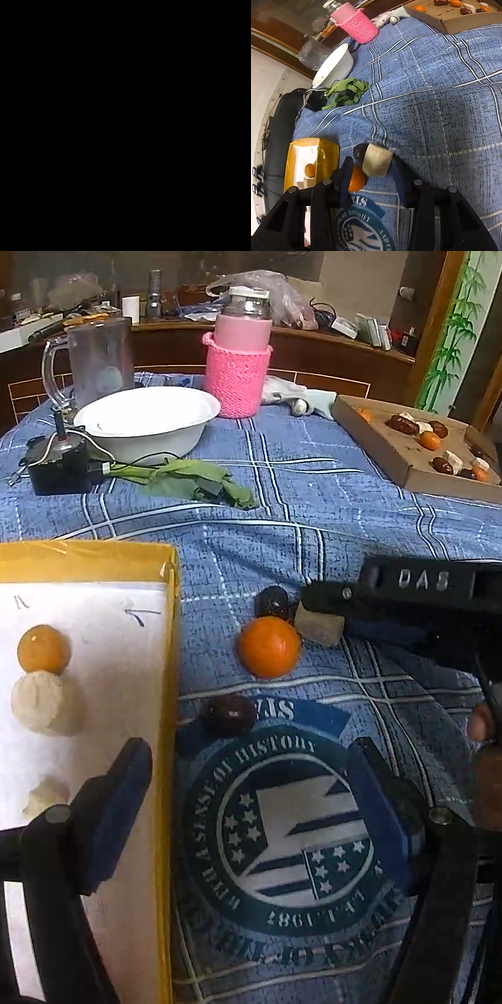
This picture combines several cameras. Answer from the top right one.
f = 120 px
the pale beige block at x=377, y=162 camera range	11.8 cm
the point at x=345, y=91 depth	20.2 cm
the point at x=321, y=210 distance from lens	4.8 cm
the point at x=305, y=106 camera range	27.8 cm
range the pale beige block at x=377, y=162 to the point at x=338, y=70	22.4 cm
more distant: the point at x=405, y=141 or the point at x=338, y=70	the point at x=338, y=70
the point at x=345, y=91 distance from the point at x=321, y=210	19.0 cm
